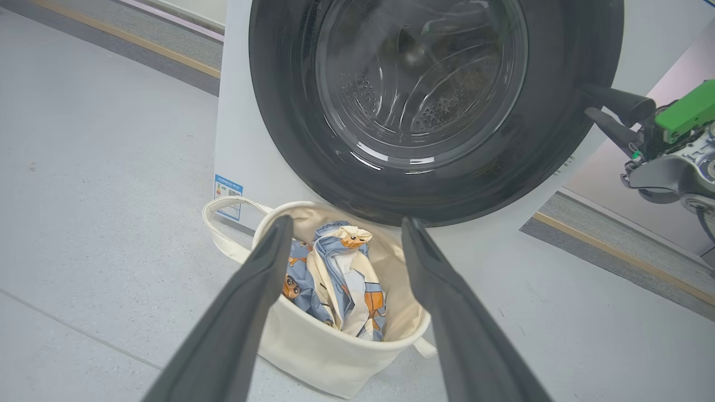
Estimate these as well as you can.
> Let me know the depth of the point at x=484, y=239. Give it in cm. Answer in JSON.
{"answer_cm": 52.7}
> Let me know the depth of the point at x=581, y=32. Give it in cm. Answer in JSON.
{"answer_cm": 30.1}
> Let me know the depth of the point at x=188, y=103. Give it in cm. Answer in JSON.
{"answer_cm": 110.6}
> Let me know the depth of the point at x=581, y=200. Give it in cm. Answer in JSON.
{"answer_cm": 138.6}
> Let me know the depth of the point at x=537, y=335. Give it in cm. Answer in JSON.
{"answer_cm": 75.0}
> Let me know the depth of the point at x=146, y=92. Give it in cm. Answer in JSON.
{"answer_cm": 106.9}
